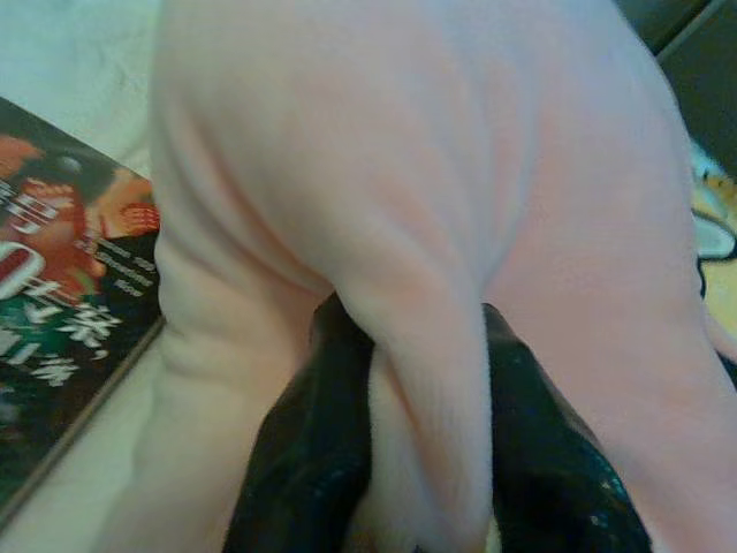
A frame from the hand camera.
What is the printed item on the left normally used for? Reading
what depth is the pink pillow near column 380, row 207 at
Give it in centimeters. 6.8 centimeters or so.
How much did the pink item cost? Can't tell from the photo
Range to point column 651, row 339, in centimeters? Close to 11.8 centimeters.
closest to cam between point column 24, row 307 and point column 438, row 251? Point column 438, row 251 is in front.
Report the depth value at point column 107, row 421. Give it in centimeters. About 14.8 centimeters from the camera.
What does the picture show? Two dark gripper fingers pinch a fold of soft pale pink fabric, with a dark, colorful book or magazine with white lettering lying to the left on a whitish surface.
